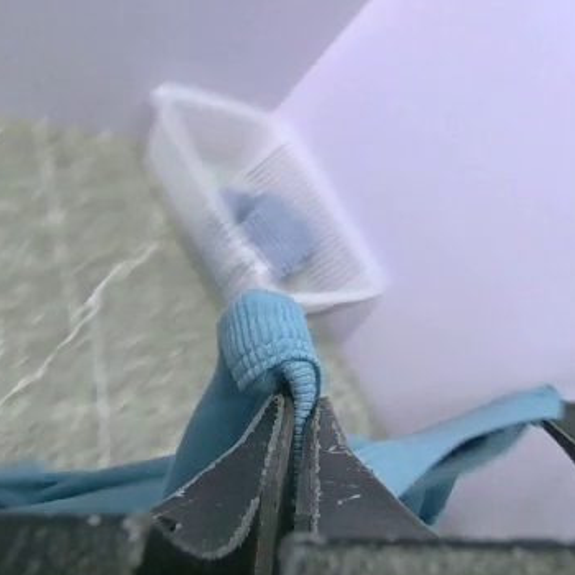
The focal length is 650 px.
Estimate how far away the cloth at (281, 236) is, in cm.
92.6
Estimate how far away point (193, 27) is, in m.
0.791
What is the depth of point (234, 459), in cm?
10.1
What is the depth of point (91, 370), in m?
0.635
